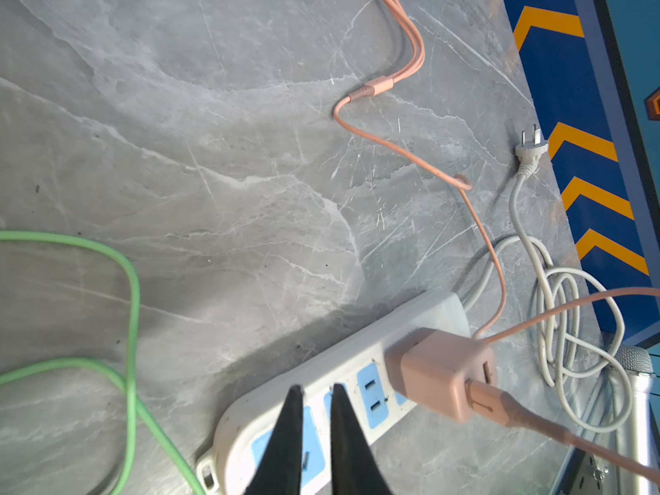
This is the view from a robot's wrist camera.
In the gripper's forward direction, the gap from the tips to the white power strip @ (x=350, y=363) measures 0.054m.
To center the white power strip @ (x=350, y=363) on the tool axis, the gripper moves 0.018m to the right and 0.046m down.
